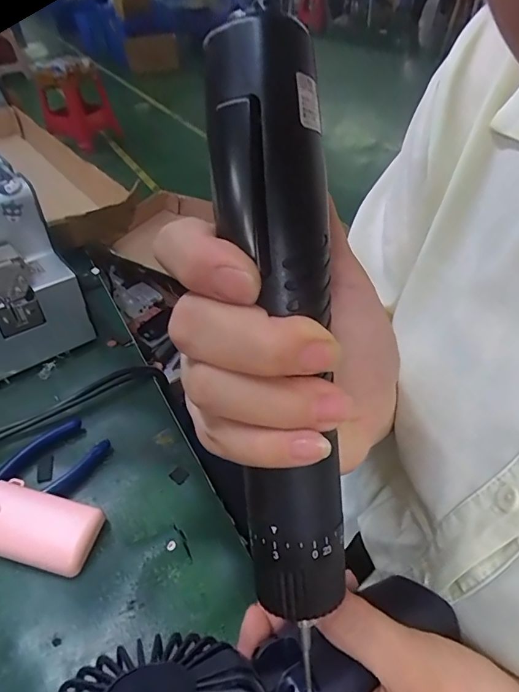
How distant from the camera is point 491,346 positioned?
216 millimetres

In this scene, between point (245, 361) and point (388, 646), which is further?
point (388, 646)

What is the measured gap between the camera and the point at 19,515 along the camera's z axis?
306 mm

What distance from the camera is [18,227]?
417 millimetres

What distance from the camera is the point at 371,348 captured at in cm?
17.2

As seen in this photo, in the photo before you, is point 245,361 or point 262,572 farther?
point 262,572

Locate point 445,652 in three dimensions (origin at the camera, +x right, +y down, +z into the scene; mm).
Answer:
(76, 125, 185)

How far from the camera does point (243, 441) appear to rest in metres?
0.144

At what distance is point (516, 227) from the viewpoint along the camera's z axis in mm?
213

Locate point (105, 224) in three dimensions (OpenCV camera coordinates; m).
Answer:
(-0.203, -0.160, 0.609)

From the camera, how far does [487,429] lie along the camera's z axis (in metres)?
0.212

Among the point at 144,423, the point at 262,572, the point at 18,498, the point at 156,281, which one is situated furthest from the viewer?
the point at 156,281

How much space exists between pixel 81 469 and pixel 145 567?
9.5cm

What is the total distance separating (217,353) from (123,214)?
54.2 centimetres

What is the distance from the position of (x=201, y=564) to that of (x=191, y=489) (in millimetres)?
58

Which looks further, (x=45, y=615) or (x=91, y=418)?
(x=91, y=418)

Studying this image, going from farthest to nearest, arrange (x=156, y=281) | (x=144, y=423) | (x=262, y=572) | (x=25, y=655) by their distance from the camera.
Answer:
(x=156, y=281)
(x=144, y=423)
(x=25, y=655)
(x=262, y=572)

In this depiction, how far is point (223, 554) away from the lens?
0.996 feet

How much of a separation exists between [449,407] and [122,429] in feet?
0.884

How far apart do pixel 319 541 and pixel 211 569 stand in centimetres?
16.7

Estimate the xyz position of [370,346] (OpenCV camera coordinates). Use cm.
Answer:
(4.2, 0.0, 17.2)

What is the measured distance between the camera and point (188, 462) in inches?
14.13

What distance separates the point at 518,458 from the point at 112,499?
0.876ft
